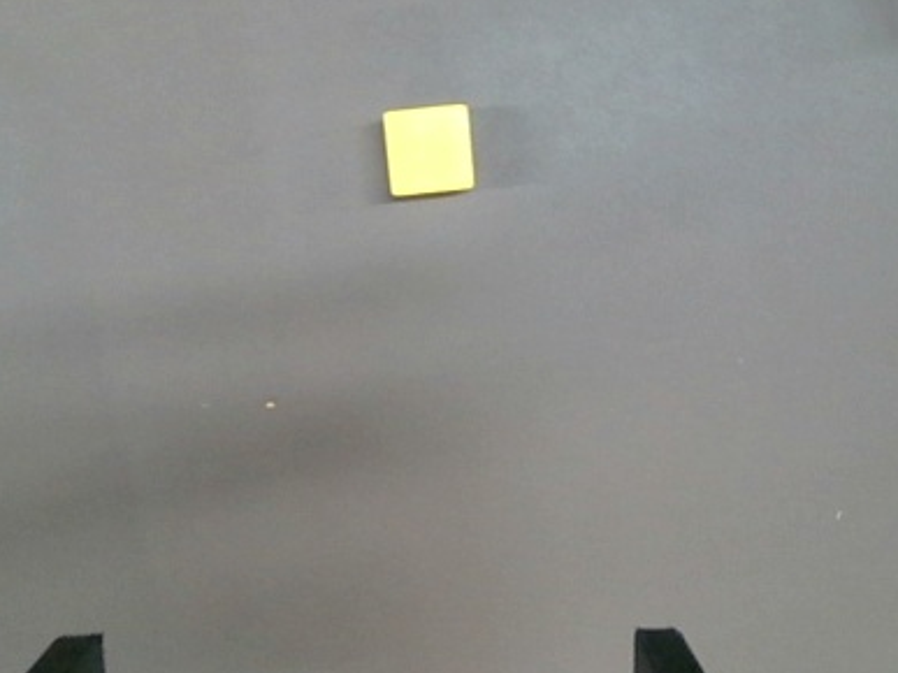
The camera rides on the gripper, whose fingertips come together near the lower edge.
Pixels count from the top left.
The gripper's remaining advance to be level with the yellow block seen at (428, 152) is 383 millimeters.
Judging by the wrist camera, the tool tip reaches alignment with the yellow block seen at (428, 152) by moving up.
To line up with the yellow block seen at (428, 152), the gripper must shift right.
